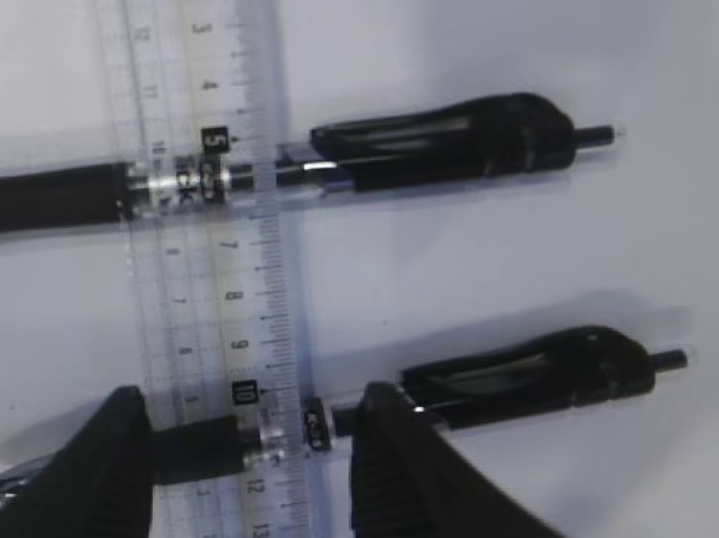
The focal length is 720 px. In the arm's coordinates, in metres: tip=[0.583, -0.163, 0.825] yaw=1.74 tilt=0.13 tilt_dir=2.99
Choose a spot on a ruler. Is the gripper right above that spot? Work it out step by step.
Ruler: pixel (208, 266)
Going straight down, the gripper lands at: (241, 347)
Offset right in the image ≈ -0.007 m
Offset up in the image ≈ 0.015 m
Image right, in the arm's axes = (cos(yaw), sin(yaw)) = (cos(1.74), sin(1.74)) = (-0.168, 0.986)
Image up, in the arm's axes = (-sin(yaw), cos(yaw)) = (-0.986, -0.168)
Move = offset right × image right + offset up × image up = -0.007 × (-0.168, 0.986) + 0.015 × (-0.986, -0.168) = (-0.014, -0.009) m
Goal = tip + move = (0.583, -0.163) + (-0.014, -0.009) = (0.569, -0.172) m
Length of the move = √((-0.014)² + (-0.009)²) = 0.017 m
Lined up (within 0.02 m)? 0.017 < 0.02, so yes
